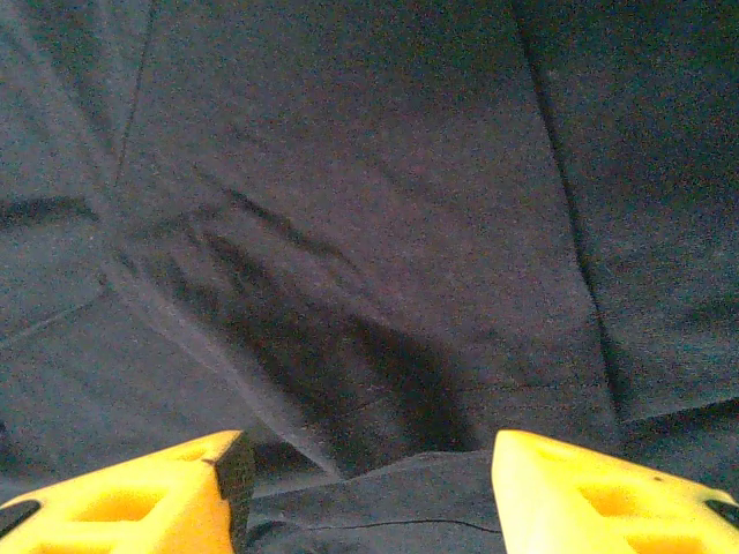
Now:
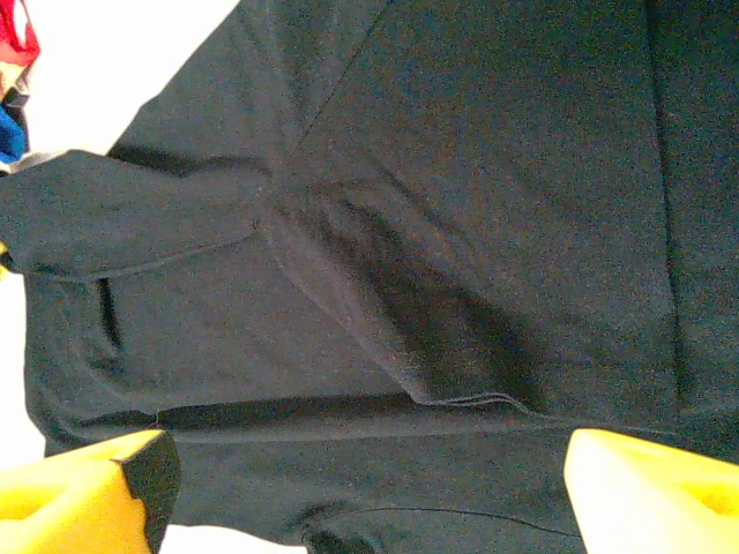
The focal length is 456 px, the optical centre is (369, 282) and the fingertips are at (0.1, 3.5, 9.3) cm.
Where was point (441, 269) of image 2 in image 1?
[326, 301]
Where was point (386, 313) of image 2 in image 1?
[272, 379]
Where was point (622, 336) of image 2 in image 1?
[543, 348]
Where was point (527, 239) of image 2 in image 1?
[415, 249]
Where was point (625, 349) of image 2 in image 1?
[549, 363]
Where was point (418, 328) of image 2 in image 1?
[314, 389]
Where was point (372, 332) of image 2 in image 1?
[264, 406]
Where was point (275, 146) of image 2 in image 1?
[90, 182]
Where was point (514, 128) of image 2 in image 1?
[370, 122]
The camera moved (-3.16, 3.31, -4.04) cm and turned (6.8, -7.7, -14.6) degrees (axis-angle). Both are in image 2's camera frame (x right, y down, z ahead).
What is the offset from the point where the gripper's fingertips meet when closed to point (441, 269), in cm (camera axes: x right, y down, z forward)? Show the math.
In image 1: (326, 301)
Lens distortion: small
With the camera's turn undone = (326, 301) rotated by (-6.8, 7.7, 14.6) degrees = (376, 351)
Disparity in y = 351 − 269 = 82 px
Pixels from centre = 351 − 282 = 69 px
Depth = (focal length × move down − pixels from centre × move ahead) ÷ disparity = (456 × 3.31 − 69 × (-4.04)) ÷ 82 = (1509.36 − (-278.76)) ÷ 82 = 1788.12 ÷ 82 = 21.8 cm
Right of the camera = (x − centre x) × depth ÷ focal length = (441 − 369) × 21.8 ÷ 456 = 3.4 cm
Down from the camera = (y − centre y) × depth ÷ focal length = (269 − 282) × 21.8 ÷ 456 = -0.6 cm
Offset = (right, down, depth) − fingertips = (3.4, -0.6, 21.8) − (0.1, 3.5, 9.3) = (3.3, -4.1, 12.5) cm
Would the fingertips close on that exact spot? no
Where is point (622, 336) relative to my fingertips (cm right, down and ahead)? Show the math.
In image 1: (543, 348)
Lens distortion: small
With the camera's turn undone = (543, 348) rotated by (-6.8, 7.7, 14.6) degrees = (591, 464)
Disparity in y = 464 − 336 = 128 px
Pixels from centre = 464 − 282 = 182 px
Depth = (focal length × move down − pixels from centre × move ahead) ÷ disparity = (456 × 3.31 − 182 × (-4.04)) ÷ 128 = (1509.36 − (-735.28)) ÷ 128 = 2244.64 ÷ 128 = 17.5 cm
Right of the camera = (x − centre x) × depth ÷ focal length = (622 − 369) × 17.5 ÷ 456 = 9.7 cm
Down from the camera = (y − centre y) × depth ÷ focal length = (336 − 282) × 17.5 ÷ 456 = 2.1 cm
Offset = (right, down, depth) − fingertips = (9.7, 2.1, 17.5) − (0.1, 3.5, 9.3) = (9.6, -1.4, 8.2) cm
Would the fingertips close on that exact spot? no
